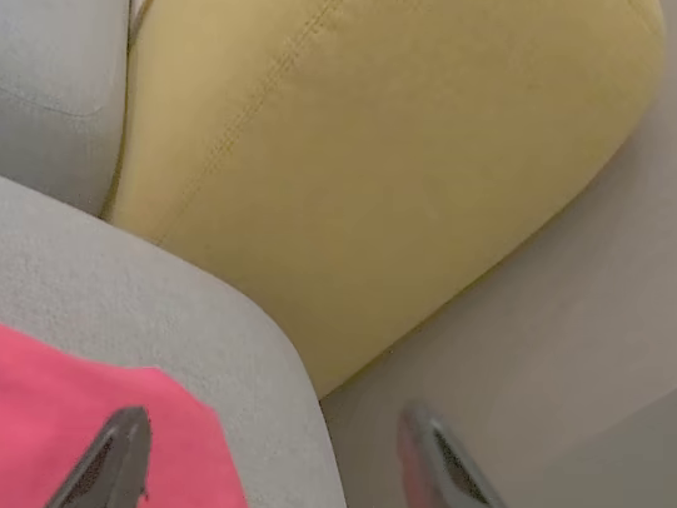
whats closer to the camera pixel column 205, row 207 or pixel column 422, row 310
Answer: Pixel column 205, row 207
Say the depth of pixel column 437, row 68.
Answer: 458 mm
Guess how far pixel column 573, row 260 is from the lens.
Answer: 544 mm
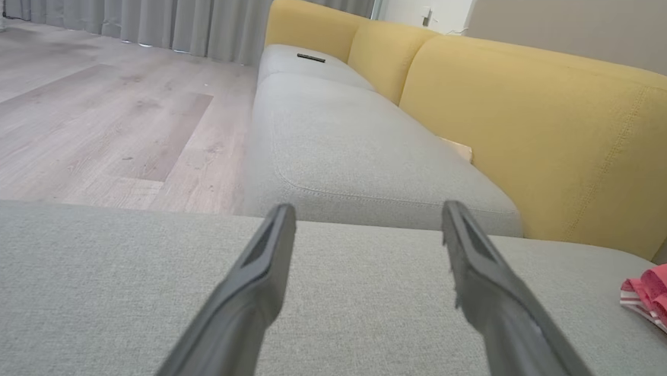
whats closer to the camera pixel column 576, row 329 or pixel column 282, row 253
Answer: Pixel column 282, row 253
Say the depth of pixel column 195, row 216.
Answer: 445 mm
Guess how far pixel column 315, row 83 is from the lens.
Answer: 1404 mm
